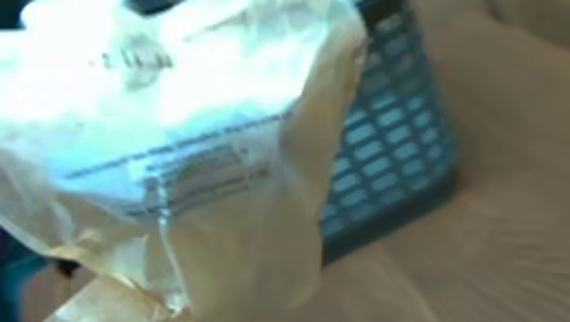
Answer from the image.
1. Quick one: depth of pixel 511,205?
75.5 centimeters, roughly.
2. What is the depth value of pixel 466,96?
I'd estimate 97.2 centimeters.
3. how much deeper in the frame is pixel 500,38 than pixel 174,132
It's 82.1 centimeters farther away.
